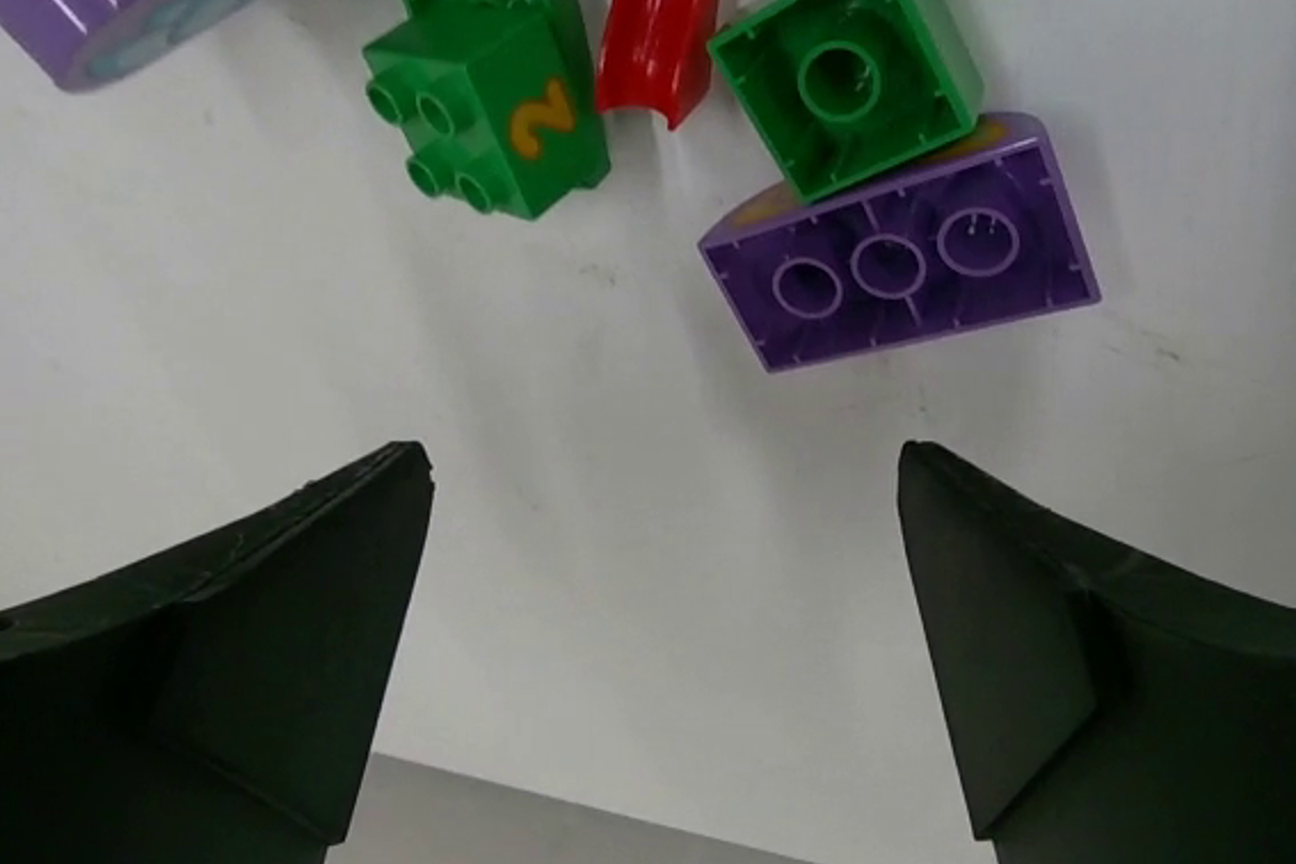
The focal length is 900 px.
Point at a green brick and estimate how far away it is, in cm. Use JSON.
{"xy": [851, 72], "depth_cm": 14.4}
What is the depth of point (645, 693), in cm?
32.1
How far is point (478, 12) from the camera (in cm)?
15.7
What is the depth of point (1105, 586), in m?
0.085
